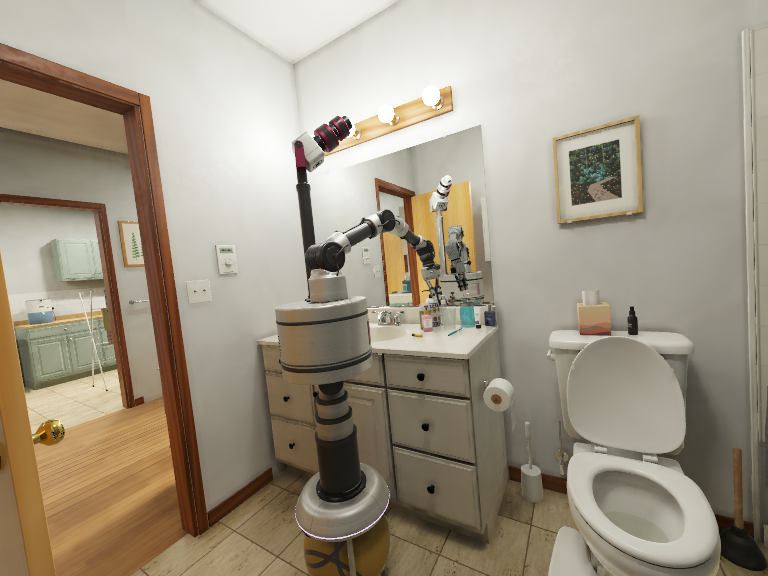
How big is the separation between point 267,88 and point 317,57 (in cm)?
41.3

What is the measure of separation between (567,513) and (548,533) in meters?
0.170

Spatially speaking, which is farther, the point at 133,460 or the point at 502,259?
the point at 133,460

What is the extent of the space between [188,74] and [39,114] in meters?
2.048

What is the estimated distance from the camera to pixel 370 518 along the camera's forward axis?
3.639ft

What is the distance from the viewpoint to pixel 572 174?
1.438 meters

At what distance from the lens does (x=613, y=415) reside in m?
1.223

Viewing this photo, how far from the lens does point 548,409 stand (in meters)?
1.606

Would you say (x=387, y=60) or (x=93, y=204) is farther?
(x=93, y=204)

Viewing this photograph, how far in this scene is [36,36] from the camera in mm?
1164

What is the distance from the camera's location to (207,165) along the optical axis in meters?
1.687

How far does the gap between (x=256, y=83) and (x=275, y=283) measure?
49.78 inches

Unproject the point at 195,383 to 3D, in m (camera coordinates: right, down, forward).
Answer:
(-0.949, 0.481, 1.582)

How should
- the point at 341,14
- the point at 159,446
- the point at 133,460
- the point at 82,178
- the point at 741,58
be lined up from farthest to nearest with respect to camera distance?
the point at 82,178, the point at 159,446, the point at 133,460, the point at 341,14, the point at 741,58

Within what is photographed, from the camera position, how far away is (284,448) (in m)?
1.877

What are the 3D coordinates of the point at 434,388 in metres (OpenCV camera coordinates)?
(0.212, 0.422, 1.318)

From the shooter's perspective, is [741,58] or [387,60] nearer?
[741,58]

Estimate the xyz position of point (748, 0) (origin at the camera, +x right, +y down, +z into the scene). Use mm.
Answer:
(1303, -1027, 1123)

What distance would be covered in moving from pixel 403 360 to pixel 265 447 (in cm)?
116.0

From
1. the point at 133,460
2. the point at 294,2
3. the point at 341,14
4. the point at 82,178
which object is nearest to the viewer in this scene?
the point at 294,2

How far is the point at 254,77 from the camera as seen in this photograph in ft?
6.458

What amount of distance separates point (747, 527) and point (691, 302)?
92.1 centimetres

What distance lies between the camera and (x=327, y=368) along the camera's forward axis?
40.87 inches
